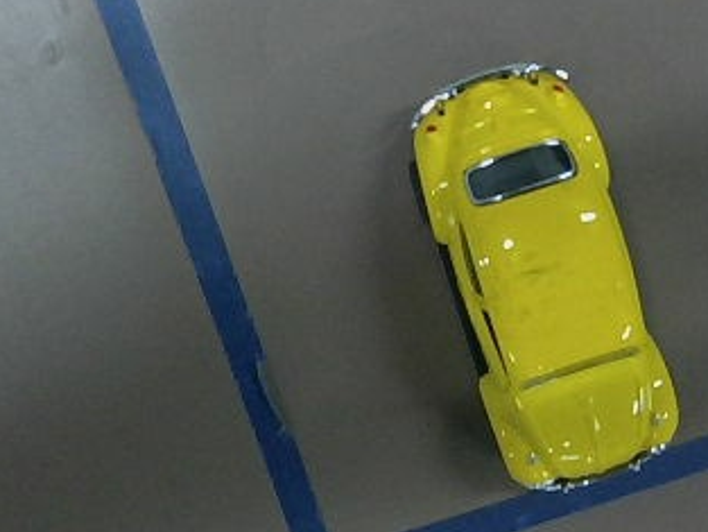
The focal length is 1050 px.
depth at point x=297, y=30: 257 millimetres.
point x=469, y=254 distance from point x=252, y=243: 58 millimetres.
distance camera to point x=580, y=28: 257 millimetres.
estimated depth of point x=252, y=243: 269 millimetres.
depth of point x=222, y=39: 258 millimetres.
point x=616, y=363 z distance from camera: 249 millimetres.
